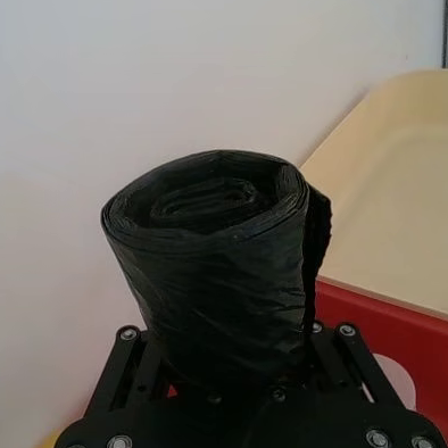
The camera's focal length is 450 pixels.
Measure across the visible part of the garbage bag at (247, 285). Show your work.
Actual span ≈ 6.6 cm
Edges: (189, 156), (287, 373)
Span in pixels = √((287 − 189)² + (373 − 156)²) = 238 px
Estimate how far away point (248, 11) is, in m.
0.35
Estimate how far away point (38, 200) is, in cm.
25.0
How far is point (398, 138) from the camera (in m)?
0.57
